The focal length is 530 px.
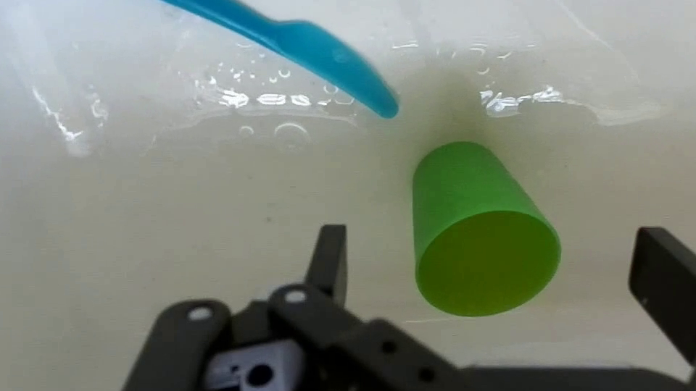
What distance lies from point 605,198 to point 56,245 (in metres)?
0.359

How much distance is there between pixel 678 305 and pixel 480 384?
0.081 m

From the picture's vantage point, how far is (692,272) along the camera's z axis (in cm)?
12.3

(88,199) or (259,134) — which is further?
(88,199)

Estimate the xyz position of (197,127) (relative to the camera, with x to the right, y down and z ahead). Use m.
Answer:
(-0.086, -0.039, 0.312)

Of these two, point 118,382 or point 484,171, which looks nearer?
point 484,171

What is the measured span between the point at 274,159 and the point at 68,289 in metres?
0.180

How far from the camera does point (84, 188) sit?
0.336 m

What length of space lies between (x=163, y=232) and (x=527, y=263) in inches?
9.06

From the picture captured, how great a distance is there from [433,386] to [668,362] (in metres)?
0.448

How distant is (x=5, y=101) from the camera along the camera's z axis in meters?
0.286

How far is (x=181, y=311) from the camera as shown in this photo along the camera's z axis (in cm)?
11.0

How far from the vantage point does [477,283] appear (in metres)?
0.278

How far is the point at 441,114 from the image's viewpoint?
0.310 metres

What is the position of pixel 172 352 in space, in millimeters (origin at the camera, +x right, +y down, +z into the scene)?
(-31, 28, 99)

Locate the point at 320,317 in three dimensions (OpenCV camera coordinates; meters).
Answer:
(-0.005, 0.025, 0.109)

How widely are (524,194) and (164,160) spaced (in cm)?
20.8

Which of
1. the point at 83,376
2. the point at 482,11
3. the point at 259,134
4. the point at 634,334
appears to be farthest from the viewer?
the point at 634,334

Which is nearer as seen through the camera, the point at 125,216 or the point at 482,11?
the point at 482,11

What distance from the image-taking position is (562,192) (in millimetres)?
347

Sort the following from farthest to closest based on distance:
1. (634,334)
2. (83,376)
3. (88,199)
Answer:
(634,334) > (83,376) > (88,199)

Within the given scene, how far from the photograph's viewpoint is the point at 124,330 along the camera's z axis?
16.20 inches

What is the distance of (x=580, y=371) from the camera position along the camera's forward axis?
0.092 meters
